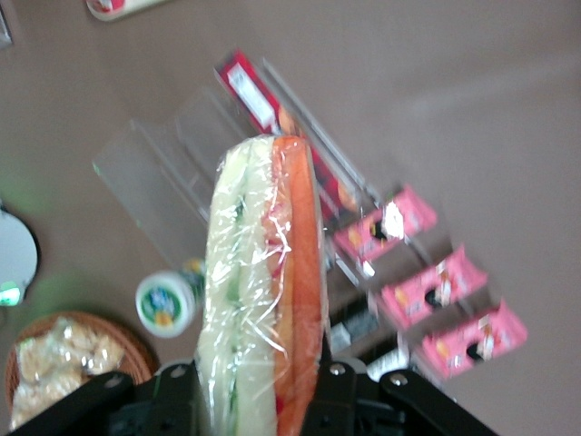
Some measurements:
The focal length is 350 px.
Along the viewing direction, how far away is point x=132, y=324?
~61.3 centimetres

Distance from camera: which is greater, point x=83, y=252 or point x=342, y=261?
point x=83, y=252

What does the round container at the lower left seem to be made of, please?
It seems to be made of woven wicker or a similar brown material.

Quick one: depth of the sandwich seen at x=264, y=282?
~11.7 centimetres

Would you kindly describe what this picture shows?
A dark gripper holds a clear-wrapped, sandwich-like item above a brownish surface with pink packets, a clear plastic rack, a round-lidded container and a brown basket of wrapped items.

From the camera's point of view, is point x=270, y=247 or point x=515, y=217 farther away?
point x=515, y=217

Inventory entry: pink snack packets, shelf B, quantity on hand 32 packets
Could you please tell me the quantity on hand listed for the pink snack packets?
32 packets

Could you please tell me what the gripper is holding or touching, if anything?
The gripper appears to be holding a clear-wrapped item that looks like a sandwich, with pale and orange sides.

